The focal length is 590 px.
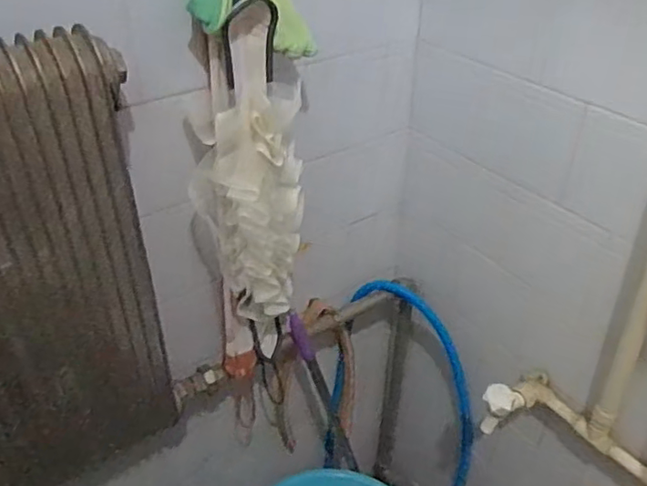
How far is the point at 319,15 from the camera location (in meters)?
0.76

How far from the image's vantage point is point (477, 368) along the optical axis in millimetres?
1070

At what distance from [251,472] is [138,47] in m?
0.86

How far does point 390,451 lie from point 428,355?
0.39 m

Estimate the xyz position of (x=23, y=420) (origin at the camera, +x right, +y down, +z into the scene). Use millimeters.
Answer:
(-371, 219, 741)

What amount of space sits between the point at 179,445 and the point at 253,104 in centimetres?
64.4

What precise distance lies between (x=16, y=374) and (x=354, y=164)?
556 millimetres

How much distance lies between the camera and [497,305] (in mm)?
1003

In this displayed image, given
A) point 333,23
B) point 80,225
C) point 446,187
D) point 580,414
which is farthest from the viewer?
point 446,187

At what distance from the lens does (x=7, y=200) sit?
58.7cm

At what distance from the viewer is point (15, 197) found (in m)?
0.59

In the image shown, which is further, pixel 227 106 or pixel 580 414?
pixel 580 414

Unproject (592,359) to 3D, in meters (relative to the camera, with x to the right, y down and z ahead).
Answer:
(0.389, 0.168, 0.849)

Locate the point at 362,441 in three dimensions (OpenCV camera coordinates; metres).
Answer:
(0.093, 0.471, 1.410)

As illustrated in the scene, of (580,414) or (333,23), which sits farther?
(580,414)

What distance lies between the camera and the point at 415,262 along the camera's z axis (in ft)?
3.61

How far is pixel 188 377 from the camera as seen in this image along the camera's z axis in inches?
36.07

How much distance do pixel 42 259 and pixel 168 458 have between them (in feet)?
1.74

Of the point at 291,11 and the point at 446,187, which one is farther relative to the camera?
the point at 446,187

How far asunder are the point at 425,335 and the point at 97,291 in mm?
629

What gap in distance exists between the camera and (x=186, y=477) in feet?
3.54

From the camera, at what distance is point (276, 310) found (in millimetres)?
854

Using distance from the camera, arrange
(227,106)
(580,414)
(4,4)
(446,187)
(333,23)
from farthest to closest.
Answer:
1. (446,187)
2. (580,414)
3. (333,23)
4. (227,106)
5. (4,4)
